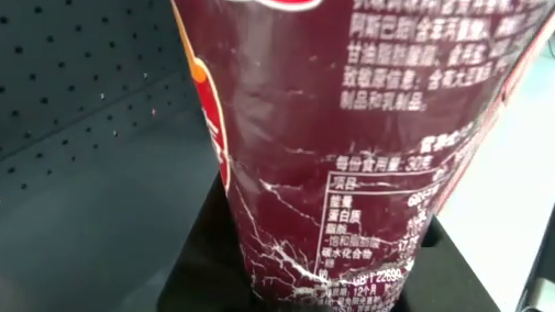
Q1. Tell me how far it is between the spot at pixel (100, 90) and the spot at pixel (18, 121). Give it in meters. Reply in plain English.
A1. The real-world distance between the spot at pixel (100, 90) and the spot at pixel (18, 121) is approximately 0.074 meters.

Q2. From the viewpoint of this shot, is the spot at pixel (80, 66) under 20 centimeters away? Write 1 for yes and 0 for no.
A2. 0

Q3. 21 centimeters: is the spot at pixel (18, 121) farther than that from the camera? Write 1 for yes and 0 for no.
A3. 1

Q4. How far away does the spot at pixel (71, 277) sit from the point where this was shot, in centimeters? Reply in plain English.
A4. The spot at pixel (71, 277) lies at roughly 30.4 centimeters from the camera.

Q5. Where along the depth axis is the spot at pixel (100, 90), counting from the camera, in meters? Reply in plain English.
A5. Looking through the camera, the spot at pixel (100, 90) is about 0.347 meters away.

